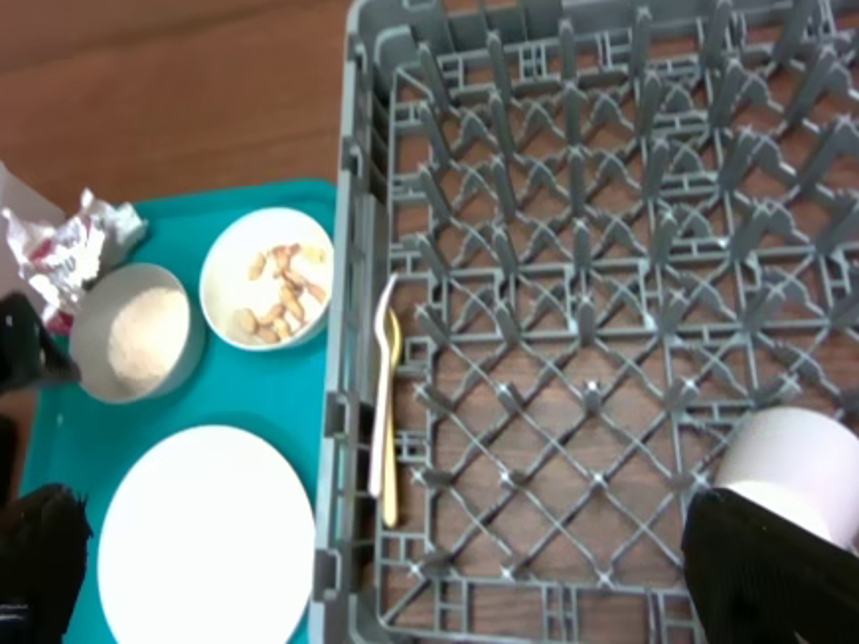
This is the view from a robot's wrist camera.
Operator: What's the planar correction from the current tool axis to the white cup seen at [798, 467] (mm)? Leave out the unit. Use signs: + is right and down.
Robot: +207, +145
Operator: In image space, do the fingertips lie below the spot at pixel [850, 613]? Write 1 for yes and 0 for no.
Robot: 0
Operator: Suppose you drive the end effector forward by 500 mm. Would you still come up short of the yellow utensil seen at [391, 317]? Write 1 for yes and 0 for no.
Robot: 0
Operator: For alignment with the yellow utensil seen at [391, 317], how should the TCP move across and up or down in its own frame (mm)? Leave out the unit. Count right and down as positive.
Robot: +4, +147
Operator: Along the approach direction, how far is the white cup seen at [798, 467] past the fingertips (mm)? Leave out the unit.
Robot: 182
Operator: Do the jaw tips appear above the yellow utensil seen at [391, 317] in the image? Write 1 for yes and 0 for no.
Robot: 0
